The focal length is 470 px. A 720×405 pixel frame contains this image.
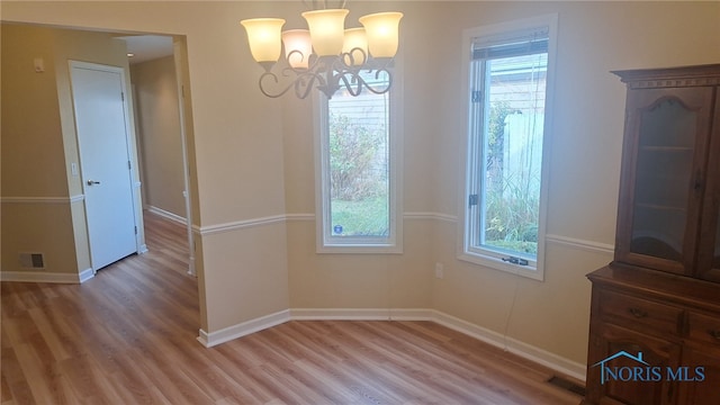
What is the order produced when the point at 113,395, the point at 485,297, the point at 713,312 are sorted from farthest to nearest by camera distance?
the point at 485,297 > the point at 113,395 > the point at 713,312

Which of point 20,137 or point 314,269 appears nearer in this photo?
point 314,269

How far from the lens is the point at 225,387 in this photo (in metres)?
2.89

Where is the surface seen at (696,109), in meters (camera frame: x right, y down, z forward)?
(1.53, -0.42, 2.11)

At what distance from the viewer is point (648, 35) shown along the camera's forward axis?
2.45 meters

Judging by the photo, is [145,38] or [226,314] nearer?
[226,314]

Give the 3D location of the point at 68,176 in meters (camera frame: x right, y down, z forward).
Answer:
(-2.90, -0.26, 4.63)

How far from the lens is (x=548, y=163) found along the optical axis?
2.91 metres

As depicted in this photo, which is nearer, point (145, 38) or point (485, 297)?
point (485, 297)

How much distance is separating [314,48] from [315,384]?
2.03m

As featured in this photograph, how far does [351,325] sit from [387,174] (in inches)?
48.6

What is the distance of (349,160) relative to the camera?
12.1 ft

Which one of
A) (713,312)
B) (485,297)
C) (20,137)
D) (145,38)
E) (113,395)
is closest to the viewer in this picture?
(713,312)

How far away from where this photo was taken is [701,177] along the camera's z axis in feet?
7.02

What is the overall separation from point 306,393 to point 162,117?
613cm

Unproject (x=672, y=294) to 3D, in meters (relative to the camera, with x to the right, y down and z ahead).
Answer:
(1.41, 0.42, 2.11)

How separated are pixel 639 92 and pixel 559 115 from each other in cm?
59

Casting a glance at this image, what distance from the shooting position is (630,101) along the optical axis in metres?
2.29

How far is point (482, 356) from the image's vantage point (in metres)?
3.24

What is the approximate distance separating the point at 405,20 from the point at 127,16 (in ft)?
6.10

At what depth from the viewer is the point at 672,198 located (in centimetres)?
227

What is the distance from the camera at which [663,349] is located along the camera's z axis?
7.20 feet

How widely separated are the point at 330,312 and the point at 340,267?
39cm
